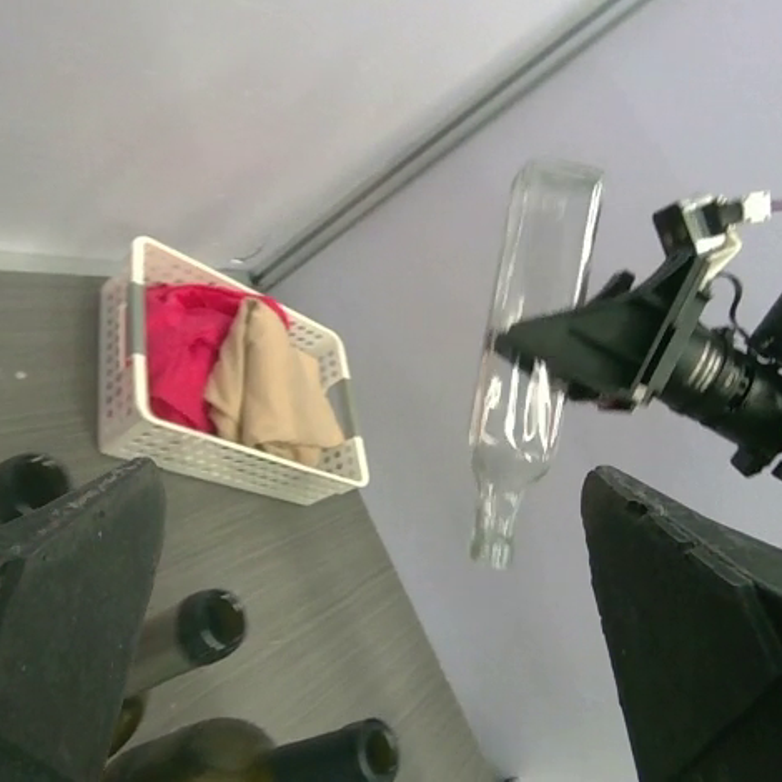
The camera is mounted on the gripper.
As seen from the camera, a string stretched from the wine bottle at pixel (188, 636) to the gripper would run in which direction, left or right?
Right
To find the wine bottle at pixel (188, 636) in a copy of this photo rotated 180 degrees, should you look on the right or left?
Right
